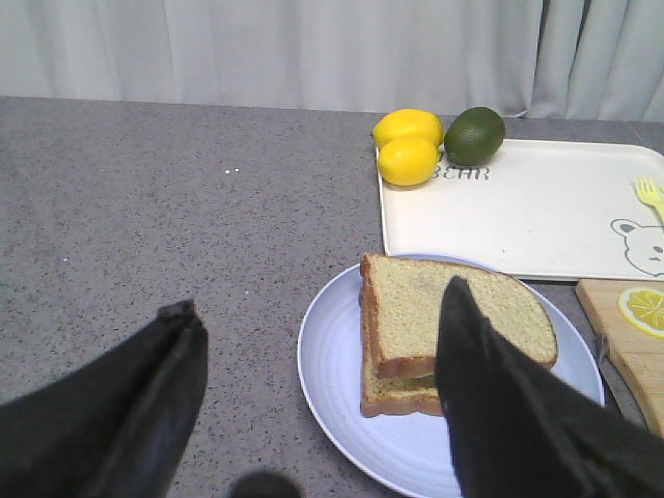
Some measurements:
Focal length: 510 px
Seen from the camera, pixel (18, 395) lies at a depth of 37.9 centimeters.
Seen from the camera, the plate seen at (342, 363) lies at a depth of 40.4 centimeters.
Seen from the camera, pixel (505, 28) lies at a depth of 69.1 centimeters.
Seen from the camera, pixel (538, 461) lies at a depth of 7.5 centimeters.
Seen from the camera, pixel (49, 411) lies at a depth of 6.8 centimeters.
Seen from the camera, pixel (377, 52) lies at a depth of 71.5 centimeters.
